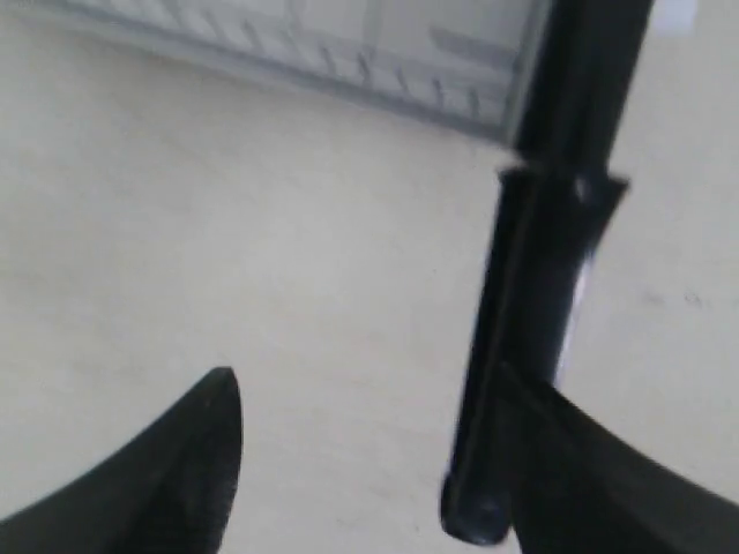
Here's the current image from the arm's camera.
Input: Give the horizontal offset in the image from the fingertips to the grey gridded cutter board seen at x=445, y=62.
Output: Something like 2.2 cm right.
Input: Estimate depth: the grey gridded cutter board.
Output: Roughly 15.7 cm.
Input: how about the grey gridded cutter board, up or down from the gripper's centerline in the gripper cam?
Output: Up, as the camera sees it.
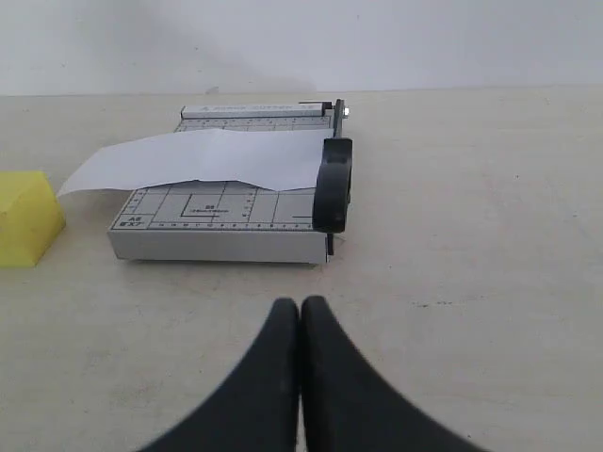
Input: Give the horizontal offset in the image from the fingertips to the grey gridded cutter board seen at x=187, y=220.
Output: Something like 8.9 cm left.
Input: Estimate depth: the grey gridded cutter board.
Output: Roughly 37.7 cm.
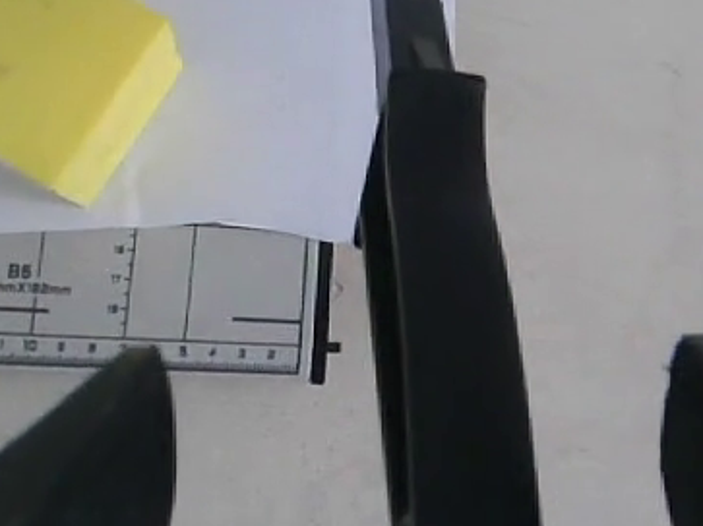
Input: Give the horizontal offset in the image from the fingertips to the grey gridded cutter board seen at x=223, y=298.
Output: Something like 6.6 cm left.
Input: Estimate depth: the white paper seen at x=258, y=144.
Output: Roughly 34.2 cm.
